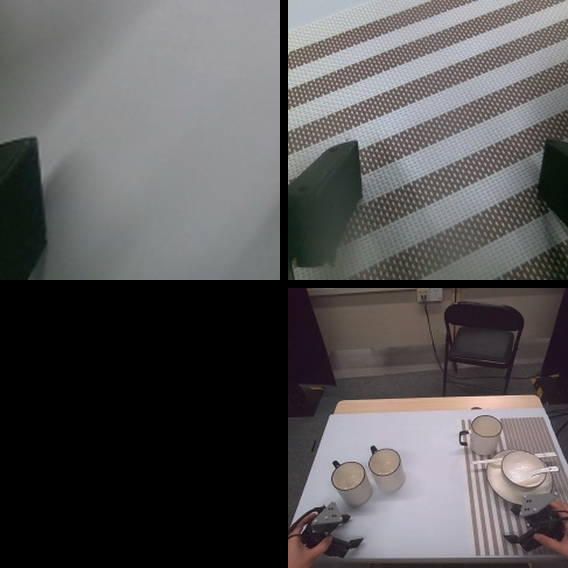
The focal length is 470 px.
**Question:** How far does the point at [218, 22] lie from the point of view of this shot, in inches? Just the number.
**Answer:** 5.0

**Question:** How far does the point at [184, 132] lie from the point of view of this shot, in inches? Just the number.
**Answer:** 4.6

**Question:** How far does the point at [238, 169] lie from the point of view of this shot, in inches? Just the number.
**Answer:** 4.5

